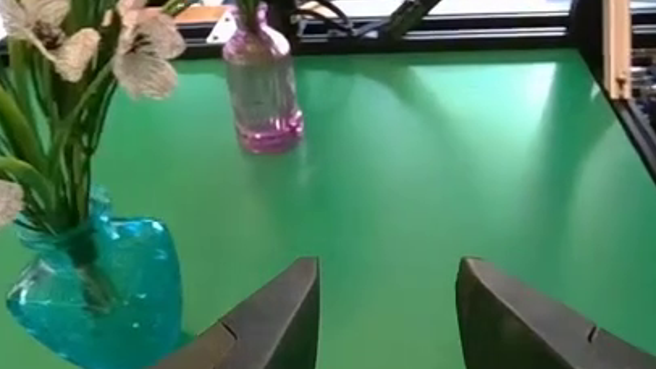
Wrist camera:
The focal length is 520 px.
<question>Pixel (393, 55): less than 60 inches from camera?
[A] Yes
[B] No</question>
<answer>[A] Yes</answer>
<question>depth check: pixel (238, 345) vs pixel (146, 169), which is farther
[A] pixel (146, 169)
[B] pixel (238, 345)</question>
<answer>[A] pixel (146, 169)</answer>
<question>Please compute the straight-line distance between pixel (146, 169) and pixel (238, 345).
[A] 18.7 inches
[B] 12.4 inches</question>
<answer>[A] 18.7 inches</answer>
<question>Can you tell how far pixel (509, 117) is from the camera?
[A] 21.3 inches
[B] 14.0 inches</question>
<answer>[A] 21.3 inches</answer>
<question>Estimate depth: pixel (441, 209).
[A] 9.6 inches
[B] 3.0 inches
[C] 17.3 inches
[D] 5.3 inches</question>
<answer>[C] 17.3 inches</answer>
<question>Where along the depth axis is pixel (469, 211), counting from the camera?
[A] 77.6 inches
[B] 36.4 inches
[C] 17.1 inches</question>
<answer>[C] 17.1 inches</answer>
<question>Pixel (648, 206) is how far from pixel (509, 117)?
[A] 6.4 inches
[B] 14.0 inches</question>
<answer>[A] 6.4 inches</answer>
